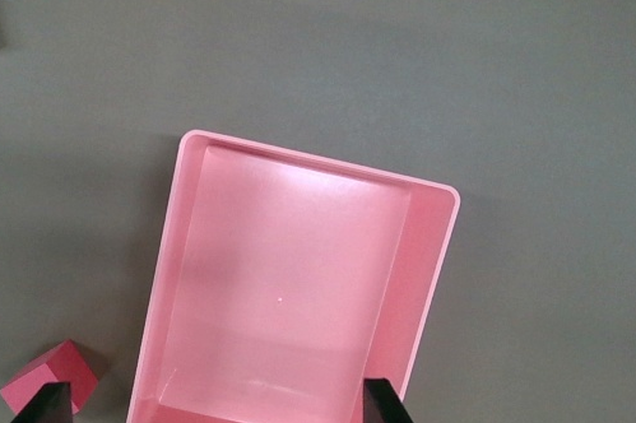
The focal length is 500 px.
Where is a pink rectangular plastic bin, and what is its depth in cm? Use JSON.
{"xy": [300, 263], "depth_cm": 52.1}
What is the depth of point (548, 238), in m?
0.510
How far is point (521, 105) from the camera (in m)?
0.492
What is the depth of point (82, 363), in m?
0.540
